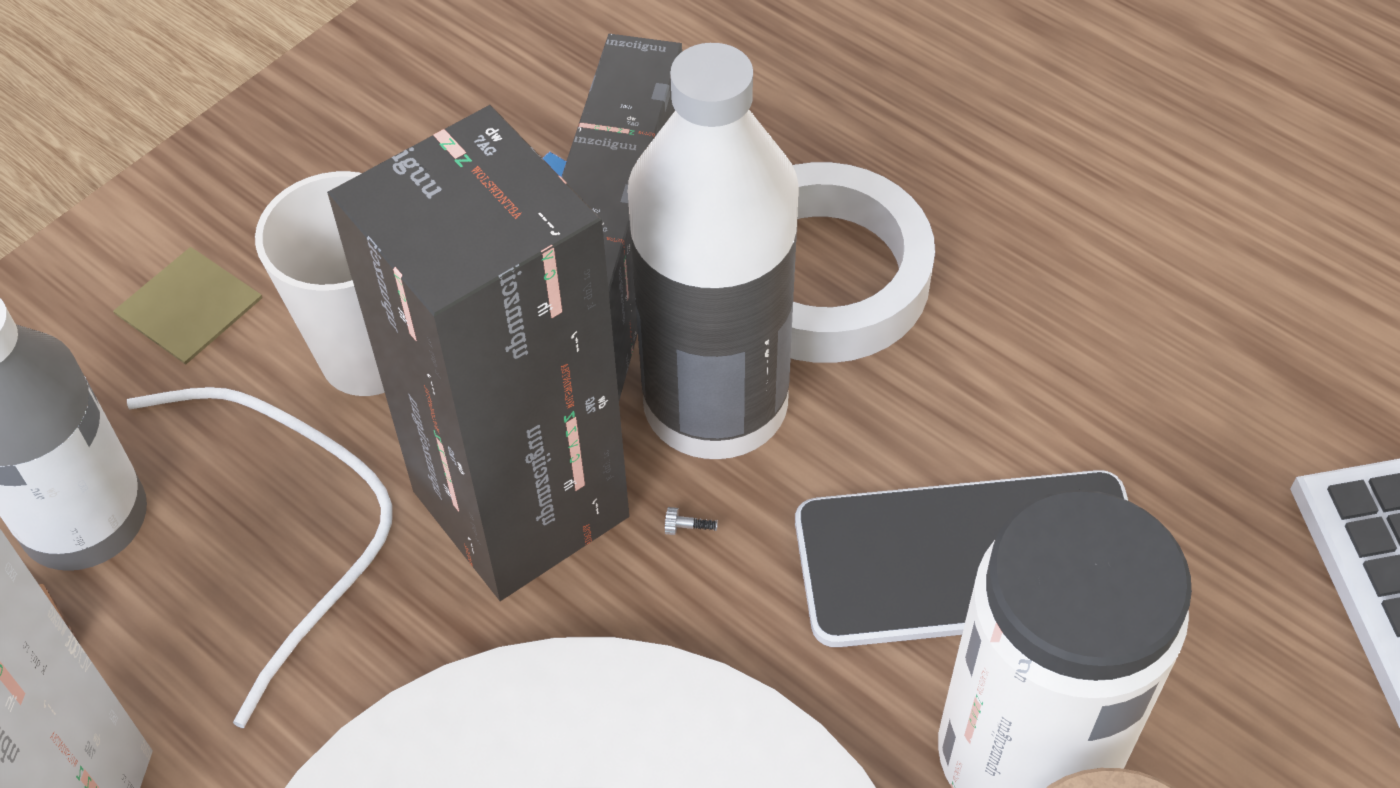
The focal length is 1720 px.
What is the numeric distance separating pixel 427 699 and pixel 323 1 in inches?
62.47

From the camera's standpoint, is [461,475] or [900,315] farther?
[900,315]

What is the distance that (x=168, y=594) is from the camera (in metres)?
0.74

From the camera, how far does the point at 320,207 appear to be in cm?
76.5

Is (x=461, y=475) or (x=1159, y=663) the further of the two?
(x=461, y=475)

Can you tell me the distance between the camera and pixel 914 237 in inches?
32.20

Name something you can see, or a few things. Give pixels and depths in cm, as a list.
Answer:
- jar (1064, 642): 55.5 cm
- tile (188, 305): 82.8 cm

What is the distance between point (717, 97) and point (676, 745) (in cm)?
25.7

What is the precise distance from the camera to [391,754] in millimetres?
680

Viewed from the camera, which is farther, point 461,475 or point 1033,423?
point 1033,423

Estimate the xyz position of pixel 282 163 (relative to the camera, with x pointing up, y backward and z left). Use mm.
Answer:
(118, -883, 215)

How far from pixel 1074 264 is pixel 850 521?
19.0 centimetres

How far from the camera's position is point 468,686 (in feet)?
2.27

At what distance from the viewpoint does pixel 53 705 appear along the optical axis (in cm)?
60.5

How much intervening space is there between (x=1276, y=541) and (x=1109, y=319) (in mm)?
134

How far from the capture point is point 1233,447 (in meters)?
0.78

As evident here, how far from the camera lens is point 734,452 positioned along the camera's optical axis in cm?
77.4

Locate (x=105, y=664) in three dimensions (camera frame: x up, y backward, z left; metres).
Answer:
(-0.114, -0.722, 0.250)
